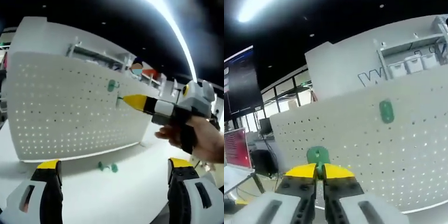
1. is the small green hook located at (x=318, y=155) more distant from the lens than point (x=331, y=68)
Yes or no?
no
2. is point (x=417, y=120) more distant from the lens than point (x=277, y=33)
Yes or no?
no
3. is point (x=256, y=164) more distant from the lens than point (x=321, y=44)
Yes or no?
no
